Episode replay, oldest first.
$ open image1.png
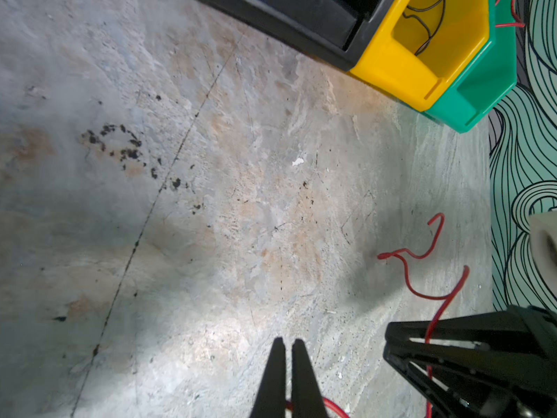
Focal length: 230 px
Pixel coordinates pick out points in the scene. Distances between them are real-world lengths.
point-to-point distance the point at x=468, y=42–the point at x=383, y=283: 0.217 metres.
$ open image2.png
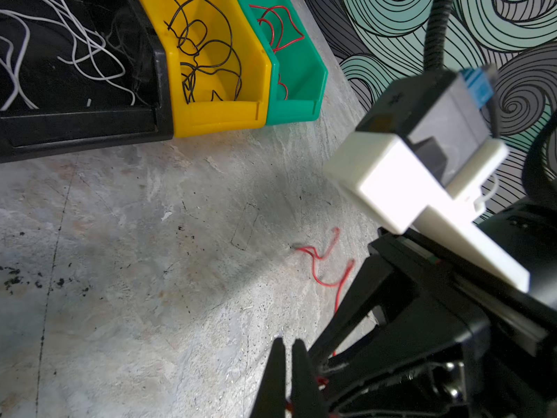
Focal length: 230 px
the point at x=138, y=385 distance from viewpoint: 0.172 metres.
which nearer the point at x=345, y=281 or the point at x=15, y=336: The point at x=15, y=336.
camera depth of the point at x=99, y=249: 0.188 metres.
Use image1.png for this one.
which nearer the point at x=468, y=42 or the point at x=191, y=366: The point at x=191, y=366.
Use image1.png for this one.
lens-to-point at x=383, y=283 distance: 0.238 metres.
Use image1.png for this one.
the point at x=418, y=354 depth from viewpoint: 0.145 metres.
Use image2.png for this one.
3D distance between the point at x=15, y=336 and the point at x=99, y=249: 0.063 metres.
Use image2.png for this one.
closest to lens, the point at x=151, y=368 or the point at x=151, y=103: The point at x=151, y=368.
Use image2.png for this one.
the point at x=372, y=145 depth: 0.077 metres.
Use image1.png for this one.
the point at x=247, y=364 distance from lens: 0.145 metres.
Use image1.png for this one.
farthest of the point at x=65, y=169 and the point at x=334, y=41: The point at x=334, y=41.
